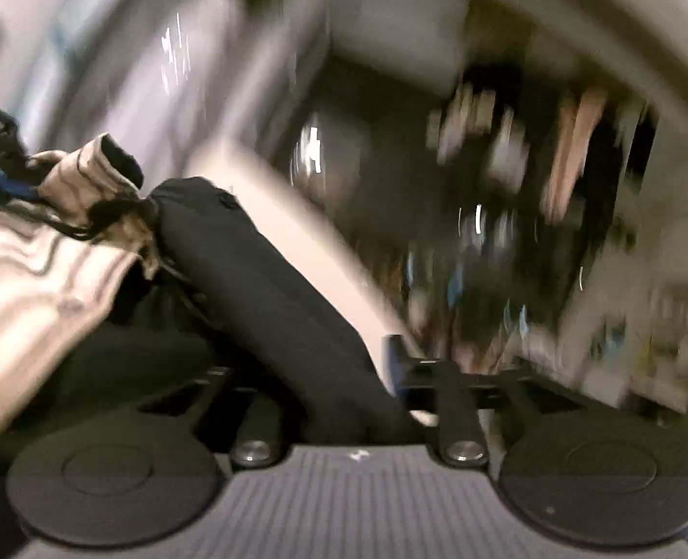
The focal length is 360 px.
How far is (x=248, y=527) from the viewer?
4.3cm

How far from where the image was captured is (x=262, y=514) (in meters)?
0.045

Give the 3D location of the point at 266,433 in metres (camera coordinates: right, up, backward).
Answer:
(-0.016, -0.030, -0.066)

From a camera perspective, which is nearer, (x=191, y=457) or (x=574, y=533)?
(x=574, y=533)

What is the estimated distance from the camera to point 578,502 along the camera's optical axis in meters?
0.039

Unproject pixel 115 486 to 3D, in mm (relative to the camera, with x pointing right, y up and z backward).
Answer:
(-39, -34, -44)

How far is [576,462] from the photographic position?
4.7 cm

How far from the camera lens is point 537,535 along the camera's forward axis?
36 millimetres

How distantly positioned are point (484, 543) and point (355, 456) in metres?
0.028

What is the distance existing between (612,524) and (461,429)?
0.037 metres

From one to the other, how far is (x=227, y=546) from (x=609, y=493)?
2.35 inches

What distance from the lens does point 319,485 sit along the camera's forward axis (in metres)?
0.052

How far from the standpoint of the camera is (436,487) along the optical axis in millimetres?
50

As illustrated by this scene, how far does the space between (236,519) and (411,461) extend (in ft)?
0.104

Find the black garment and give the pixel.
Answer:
(268, 300)

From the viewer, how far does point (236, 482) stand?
52 mm
